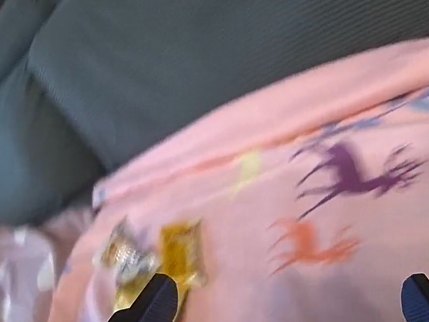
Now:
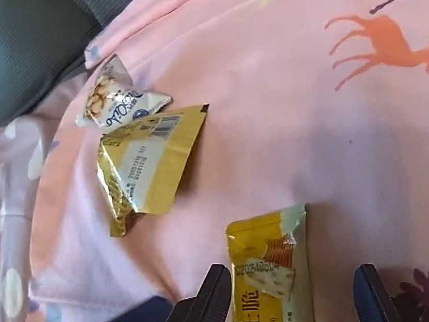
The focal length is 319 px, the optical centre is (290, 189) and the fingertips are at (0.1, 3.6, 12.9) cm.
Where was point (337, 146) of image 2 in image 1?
[266, 315]
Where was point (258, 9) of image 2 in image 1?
[228, 200]
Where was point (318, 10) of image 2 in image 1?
[267, 209]
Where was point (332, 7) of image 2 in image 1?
[277, 209]
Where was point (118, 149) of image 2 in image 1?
[128, 295]
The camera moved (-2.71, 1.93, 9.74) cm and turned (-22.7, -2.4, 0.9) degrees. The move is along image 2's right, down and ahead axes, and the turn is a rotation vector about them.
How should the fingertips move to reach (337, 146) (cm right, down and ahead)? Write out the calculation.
In image 1: (266, 315)
Lens distortion: small
Corrected for the turn = (266, 315) rotated by (22.7, 2.4, -0.9) degrees = (282, 183)
Shift in x = 282 - 337 = -55 px
Pixels from centre = 282 - 290 = -8 px
Depth = (focal length · move right - pixels from centre · move ahead) / shift = (319 · (-2.71) - (-8) · 9.74) / (-55) = (-864.49 - (-77.92)) / (-55) = -786.57 / (-55) = 14.3 cm
Right of the camera = (x - centre x) · depth / focal length = (337 - 290) · 14.3 / 319 = 2.1 cm
Down from the camera = (y - centre y) · depth / focal length = (146 - 189) · 14.3 / 319 = -1.9 cm
From the fingertips = (right, down, depth) - fingertips = (2.1, -1.9, 14.3) - (0.1, 3.6, 12.9) = (2.0, -5.5, 1.4) cm
Would closing now pinch that exact spot? no
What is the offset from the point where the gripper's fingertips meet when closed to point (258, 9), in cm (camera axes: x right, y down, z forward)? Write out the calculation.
In image 1: (228, 200)
Lens distortion: too large to triangulate
Depth by eye ≈ 20.7 cm
Right of the camera ≈ -2.4 cm
Down from the camera ≈ -13.3 cm
From the fingertips = (right, down, depth) - fingertips = (-2.4, -13.3, 20.7) - (0.1, 3.6, 12.9) = (-2.5, -16.9, 7.8) cm
Would closing now pinch that exact spot? no
